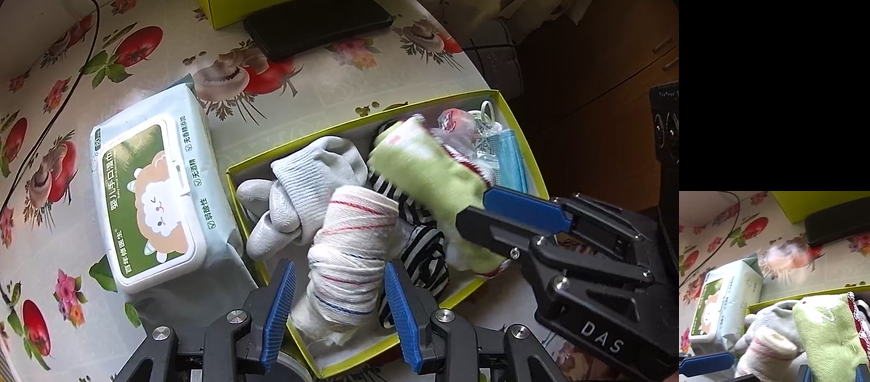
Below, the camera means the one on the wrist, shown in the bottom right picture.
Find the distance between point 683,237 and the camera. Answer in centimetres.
Estimated at 59.7 cm.

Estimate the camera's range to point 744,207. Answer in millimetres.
I'd say 511 mm.

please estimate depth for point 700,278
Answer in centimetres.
It's 44.6 cm away.

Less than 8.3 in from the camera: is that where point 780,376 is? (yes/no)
Yes

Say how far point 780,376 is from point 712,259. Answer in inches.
The distance is about 14.6 in.

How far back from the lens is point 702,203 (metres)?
Approximately 0.530 m.

